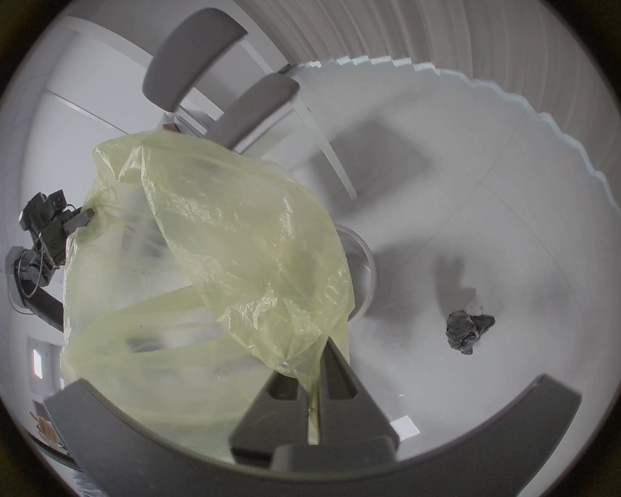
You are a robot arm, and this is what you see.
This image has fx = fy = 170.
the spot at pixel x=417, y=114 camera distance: 21.6 in
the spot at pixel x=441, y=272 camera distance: 15.8 in
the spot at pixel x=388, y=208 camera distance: 20.9 in
